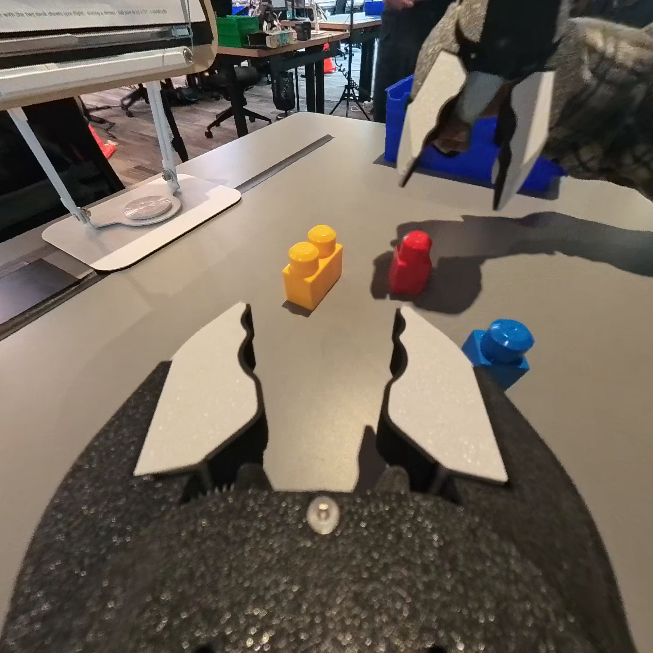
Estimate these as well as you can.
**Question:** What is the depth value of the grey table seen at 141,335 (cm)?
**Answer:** ~25.2 cm

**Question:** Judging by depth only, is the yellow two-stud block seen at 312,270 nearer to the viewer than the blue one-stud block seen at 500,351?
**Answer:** no

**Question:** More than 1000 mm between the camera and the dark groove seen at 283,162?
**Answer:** no

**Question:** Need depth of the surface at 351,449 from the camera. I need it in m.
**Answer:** ~0.188 m

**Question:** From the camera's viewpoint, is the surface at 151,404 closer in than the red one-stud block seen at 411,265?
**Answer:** yes

